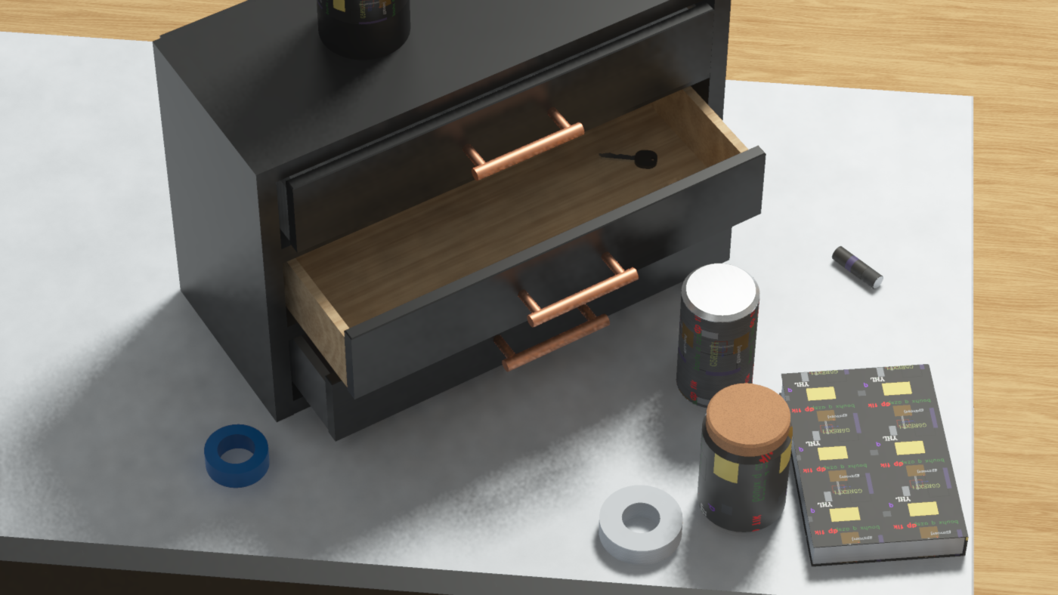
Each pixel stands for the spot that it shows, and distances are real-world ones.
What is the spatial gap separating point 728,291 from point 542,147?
20.7cm

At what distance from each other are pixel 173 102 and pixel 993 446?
149.8 cm

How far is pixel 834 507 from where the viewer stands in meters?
2.682

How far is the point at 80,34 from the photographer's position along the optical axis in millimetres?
4321

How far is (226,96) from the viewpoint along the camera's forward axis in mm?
2607

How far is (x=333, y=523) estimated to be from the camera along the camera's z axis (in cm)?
270.2

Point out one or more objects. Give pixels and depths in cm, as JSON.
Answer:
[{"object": "key", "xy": [638, 158], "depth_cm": 282.1}, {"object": "battery", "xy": [857, 267], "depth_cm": 288.0}]

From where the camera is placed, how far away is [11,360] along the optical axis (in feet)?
9.252

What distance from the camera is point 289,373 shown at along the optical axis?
2739 mm

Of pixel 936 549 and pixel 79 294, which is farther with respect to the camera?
pixel 79 294

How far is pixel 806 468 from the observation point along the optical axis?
271.0 centimetres

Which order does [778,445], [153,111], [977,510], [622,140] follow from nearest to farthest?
[778,445] → [622,140] → [153,111] → [977,510]

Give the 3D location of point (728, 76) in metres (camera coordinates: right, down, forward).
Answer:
(0.264, -0.291, 4.273)

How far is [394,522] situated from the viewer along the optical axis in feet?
8.867

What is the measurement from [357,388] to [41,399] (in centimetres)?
32.1

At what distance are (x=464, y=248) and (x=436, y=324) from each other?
13.6cm

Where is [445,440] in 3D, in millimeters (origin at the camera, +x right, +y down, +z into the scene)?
(-71, 122, 2762)

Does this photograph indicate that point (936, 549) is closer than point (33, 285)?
Yes
